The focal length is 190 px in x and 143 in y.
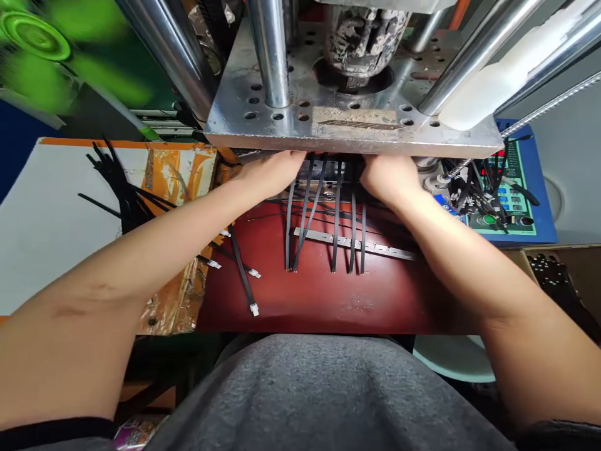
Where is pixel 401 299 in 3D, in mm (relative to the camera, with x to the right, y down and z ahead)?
(156, 150, 298)

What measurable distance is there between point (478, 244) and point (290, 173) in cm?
26.2

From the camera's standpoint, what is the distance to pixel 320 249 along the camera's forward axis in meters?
0.315

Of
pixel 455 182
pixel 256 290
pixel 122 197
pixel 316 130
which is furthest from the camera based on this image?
pixel 455 182

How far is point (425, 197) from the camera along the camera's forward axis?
0.811 ft

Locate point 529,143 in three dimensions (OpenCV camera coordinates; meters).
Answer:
(0.544, -0.259, 0.435)

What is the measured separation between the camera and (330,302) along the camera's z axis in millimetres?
292

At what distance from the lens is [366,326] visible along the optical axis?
0.283 metres

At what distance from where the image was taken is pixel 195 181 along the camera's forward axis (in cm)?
34.7

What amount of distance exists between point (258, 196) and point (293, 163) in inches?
3.23

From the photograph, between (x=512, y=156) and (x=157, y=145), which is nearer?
(x=157, y=145)

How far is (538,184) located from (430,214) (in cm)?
44.2

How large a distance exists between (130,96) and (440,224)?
94.9 cm

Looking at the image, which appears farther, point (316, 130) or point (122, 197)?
point (122, 197)

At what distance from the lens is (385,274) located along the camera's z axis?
30.4 cm

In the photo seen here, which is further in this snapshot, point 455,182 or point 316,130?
point 455,182

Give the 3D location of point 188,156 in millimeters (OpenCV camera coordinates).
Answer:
(-203, -167, 360)

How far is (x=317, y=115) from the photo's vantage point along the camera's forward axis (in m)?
0.184

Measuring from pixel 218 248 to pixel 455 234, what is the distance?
329mm

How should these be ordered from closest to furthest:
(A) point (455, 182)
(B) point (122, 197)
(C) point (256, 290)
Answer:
(C) point (256, 290), (B) point (122, 197), (A) point (455, 182)

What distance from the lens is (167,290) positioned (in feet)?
0.962

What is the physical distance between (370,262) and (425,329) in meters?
0.155

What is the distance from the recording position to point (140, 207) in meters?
0.338
